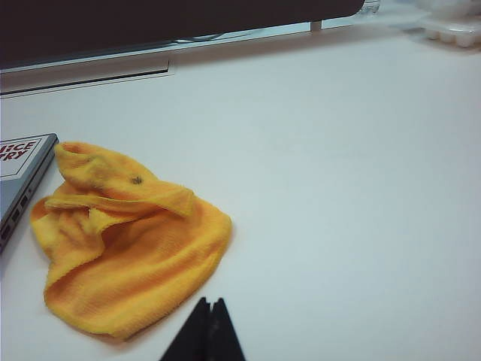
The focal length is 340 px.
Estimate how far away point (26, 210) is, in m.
0.33
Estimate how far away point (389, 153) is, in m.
0.36
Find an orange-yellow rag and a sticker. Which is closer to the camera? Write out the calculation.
Orange-yellow rag: pixel (131, 242), depth ≈ 26.7 cm
Sticker: pixel (17, 153), depth ≈ 38.4 cm
Comparison: 26.7 < 38.4
Closer to the camera: orange-yellow rag
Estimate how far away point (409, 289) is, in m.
0.23
